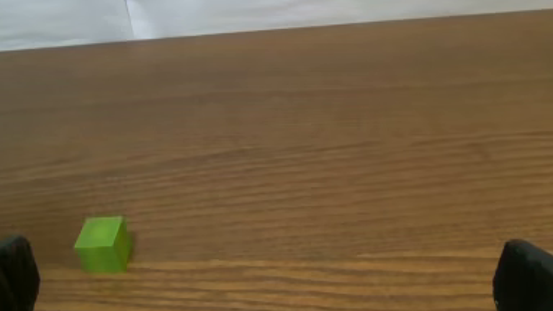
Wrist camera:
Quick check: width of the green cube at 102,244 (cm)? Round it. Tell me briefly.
Maybe 3 centimeters.
